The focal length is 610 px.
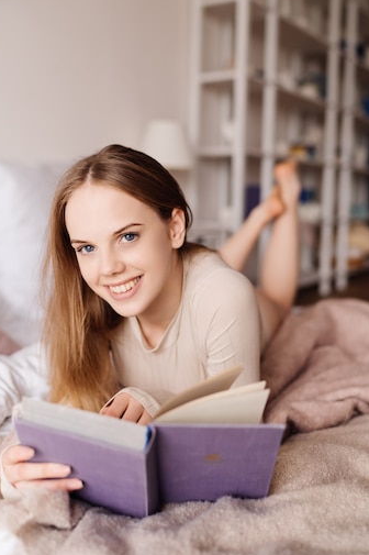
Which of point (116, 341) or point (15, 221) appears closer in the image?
point (116, 341)

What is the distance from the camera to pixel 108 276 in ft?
3.03

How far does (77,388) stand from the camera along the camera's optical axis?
3.49ft

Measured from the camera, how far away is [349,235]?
15.8ft

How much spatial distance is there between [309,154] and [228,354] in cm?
315

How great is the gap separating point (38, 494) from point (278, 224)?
136 cm

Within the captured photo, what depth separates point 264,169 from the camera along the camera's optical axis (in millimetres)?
3362

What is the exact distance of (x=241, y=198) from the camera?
302 cm

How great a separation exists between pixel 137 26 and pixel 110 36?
0.74 feet

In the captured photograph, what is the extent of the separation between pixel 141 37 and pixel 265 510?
2425 mm

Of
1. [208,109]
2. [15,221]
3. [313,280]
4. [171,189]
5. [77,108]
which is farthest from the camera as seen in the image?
[313,280]

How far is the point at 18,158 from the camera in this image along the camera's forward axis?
7.07 feet

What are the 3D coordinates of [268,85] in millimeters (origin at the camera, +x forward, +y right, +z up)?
(3270, 455, 1041)

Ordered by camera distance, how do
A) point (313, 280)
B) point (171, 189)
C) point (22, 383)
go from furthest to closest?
point (313, 280) → point (22, 383) → point (171, 189)

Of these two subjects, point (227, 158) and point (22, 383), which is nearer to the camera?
point (22, 383)

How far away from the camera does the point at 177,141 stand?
2.65 m

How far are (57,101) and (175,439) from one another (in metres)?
1.89

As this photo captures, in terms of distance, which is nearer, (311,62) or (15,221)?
(15,221)

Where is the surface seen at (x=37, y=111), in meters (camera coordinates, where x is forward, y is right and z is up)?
(2.22, -0.54, 0.61)

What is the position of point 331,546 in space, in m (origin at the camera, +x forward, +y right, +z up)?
(0.71, 0.17, -0.30)

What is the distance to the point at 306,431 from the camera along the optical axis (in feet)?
3.74

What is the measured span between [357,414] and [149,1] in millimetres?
2240

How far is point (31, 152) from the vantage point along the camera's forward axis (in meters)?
2.21
